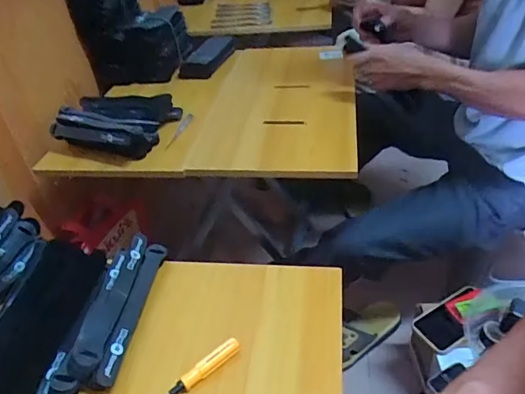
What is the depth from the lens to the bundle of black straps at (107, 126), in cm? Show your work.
Edge pixels: (51, 125), (179, 120)
Physical span parallel to the image plane: about 25.1 cm
Apparent span = sqrt((179 - 51)^2 + (125 - 120)^2) = 128 px
Focal length: about 430 px
Distance = focal length * physical span / apparent span = 430 * 25.1 / 128 = 84.3 cm
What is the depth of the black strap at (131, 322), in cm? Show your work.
Edge pixels: (159, 245), (100, 387)
Physical span parallel to the image plane: about 18.1 cm
Apparent span = sqrt((159 - 100)^2 + (387 - 245)^2) = 154 px
Distance = focal length * physical span / apparent span = 430 * 18.1 / 154 = 50.5 cm
